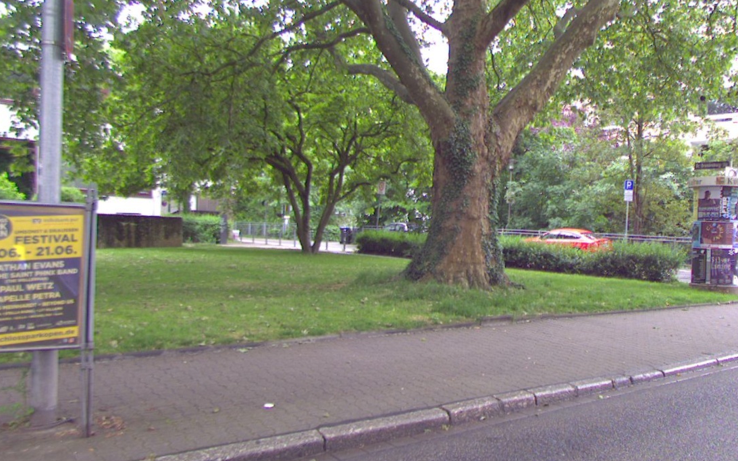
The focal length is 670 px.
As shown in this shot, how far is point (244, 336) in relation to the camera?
315 inches

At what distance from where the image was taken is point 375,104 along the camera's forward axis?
2598cm

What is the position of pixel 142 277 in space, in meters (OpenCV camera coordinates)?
(-4.53, 0.91, 14.19)

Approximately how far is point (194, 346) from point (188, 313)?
1691mm

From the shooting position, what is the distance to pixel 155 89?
2045cm

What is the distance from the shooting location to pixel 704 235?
1564 cm

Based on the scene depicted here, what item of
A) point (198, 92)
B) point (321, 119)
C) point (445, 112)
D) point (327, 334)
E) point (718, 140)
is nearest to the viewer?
point (327, 334)

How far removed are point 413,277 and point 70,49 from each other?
26.5 feet

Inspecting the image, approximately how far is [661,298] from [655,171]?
26.7m

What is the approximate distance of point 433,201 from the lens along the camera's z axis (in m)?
12.6

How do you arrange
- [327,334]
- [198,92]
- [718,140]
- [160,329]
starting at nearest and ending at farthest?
[160,329] < [327,334] < [198,92] < [718,140]

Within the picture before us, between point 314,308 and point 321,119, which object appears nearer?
point 314,308

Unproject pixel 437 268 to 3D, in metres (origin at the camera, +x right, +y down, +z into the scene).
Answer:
(1.26, 0.67, 12.08)

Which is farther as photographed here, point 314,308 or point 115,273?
point 115,273

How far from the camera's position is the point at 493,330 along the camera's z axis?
9.31 meters

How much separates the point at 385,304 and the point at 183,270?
703 cm

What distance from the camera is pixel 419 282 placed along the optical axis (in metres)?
11.6

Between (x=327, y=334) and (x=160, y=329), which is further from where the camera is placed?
(x=327, y=334)

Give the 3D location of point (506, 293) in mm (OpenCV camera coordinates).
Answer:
(2442, 1084, 11646)

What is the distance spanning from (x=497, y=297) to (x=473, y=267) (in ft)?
3.93

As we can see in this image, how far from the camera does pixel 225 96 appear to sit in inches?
730

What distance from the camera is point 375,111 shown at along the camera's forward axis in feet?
90.0

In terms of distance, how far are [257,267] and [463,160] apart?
7332mm
